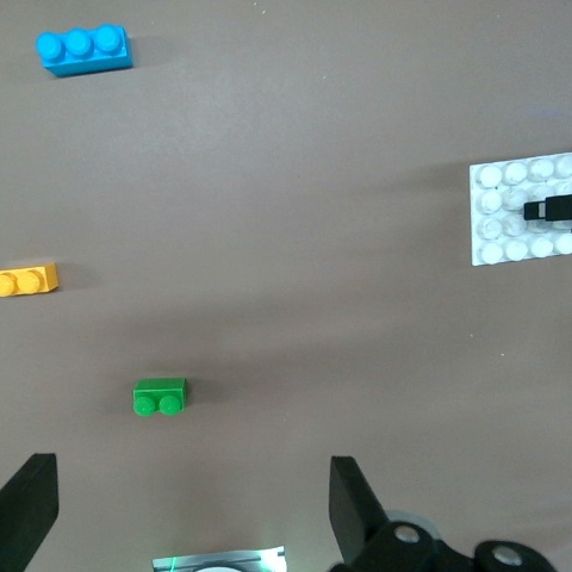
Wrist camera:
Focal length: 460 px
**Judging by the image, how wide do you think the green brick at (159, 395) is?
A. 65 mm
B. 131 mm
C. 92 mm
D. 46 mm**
A. 65 mm

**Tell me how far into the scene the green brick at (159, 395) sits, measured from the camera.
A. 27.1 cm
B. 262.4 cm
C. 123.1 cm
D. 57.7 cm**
D. 57.7 cm

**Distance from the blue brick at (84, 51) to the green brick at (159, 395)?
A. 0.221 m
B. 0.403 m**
B. 0.403 m

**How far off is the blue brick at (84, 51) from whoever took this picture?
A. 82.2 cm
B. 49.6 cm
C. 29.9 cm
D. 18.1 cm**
B. 49.6 cm

